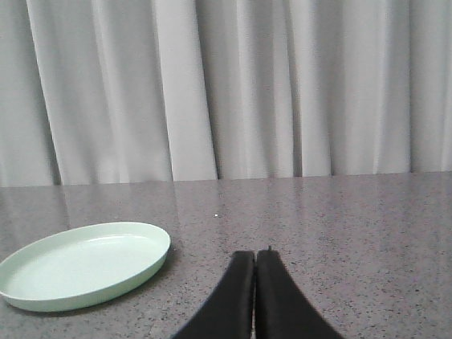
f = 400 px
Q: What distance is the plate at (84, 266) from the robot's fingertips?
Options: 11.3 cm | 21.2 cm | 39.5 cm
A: 39.5 cm
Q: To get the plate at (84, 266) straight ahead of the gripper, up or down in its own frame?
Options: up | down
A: down
